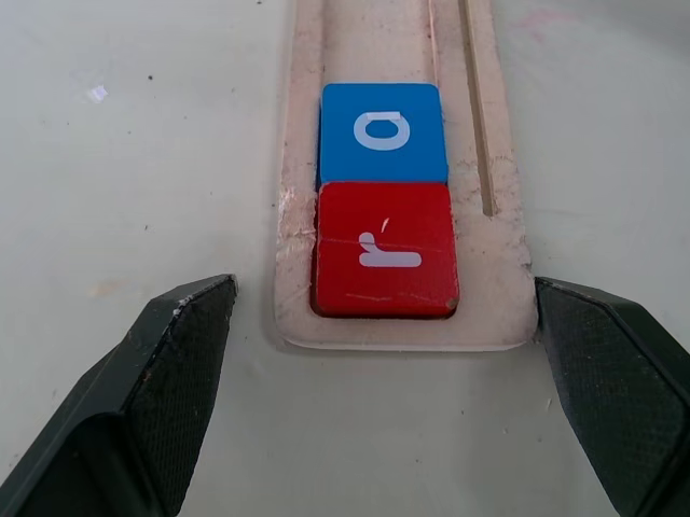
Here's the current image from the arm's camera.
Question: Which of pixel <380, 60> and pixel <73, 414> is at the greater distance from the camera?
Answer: Pixel <380, 60> is the more distant one.

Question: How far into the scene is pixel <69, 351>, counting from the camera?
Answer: It's 99 millimetres away.

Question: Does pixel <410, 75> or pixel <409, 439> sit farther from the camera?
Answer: I'd go with pixel <410, 75>.

